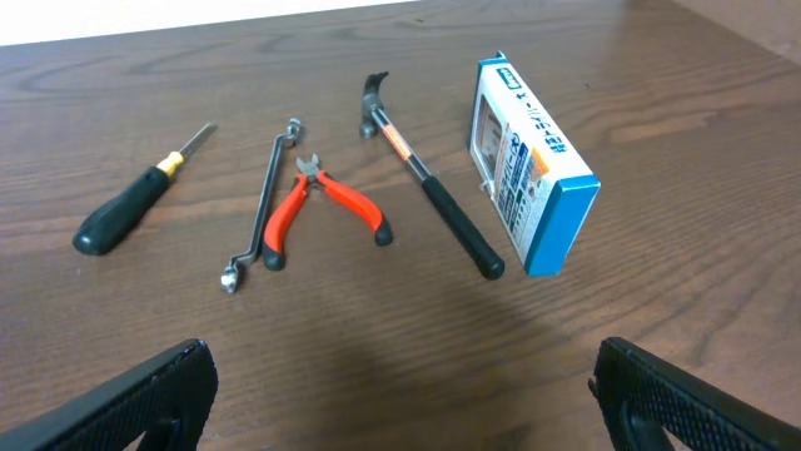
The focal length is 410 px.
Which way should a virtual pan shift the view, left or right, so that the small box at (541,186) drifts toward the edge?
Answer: left
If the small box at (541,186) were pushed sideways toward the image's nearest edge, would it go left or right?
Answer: right
